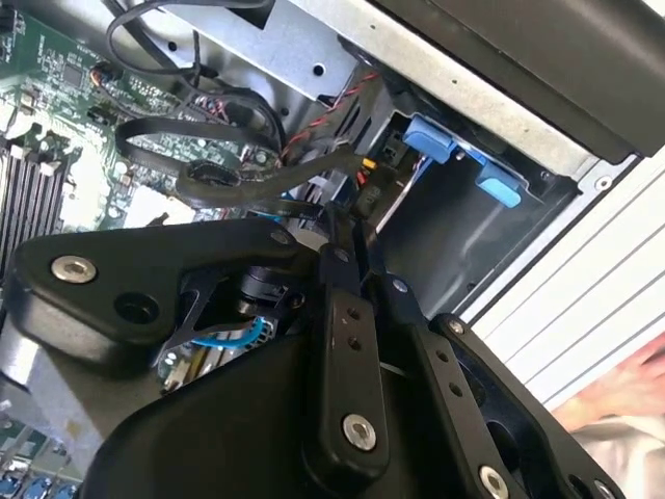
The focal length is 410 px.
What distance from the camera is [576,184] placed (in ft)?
0.448

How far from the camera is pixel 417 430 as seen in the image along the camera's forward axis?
3.18 inches

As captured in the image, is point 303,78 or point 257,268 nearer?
point 257,268

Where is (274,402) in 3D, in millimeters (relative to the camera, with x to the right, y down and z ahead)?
(-10, 28, 74)

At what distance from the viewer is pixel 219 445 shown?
6.2 cm

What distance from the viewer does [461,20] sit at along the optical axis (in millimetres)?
111

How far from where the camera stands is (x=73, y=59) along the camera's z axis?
0.266 m

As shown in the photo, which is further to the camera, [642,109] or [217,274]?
[642,109]

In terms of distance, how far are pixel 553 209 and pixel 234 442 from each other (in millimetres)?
133

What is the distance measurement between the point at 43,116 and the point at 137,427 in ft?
1.012

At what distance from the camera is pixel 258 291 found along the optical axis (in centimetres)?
11.2

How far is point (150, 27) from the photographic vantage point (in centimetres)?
26.3

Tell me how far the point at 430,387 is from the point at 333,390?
0.077 ft

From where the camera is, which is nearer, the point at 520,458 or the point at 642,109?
the point at 520,458

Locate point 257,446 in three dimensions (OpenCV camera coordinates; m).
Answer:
(-0.012, 0.032, 0.065)

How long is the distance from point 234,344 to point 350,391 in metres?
0.189

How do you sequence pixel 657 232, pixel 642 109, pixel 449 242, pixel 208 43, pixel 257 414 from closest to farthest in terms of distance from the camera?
pixel 257 414, pixel 642 109, pixel 449 242, pixel 208 43, pixel 657 232

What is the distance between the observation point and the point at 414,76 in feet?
0.394

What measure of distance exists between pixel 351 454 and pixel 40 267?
0.199 feet

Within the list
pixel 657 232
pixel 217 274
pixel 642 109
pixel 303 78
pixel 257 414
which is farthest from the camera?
pixel 657 232

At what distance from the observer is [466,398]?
0.276ft

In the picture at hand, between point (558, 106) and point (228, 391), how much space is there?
0.120m

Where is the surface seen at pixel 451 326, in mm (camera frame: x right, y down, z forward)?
(34, 22, 116)
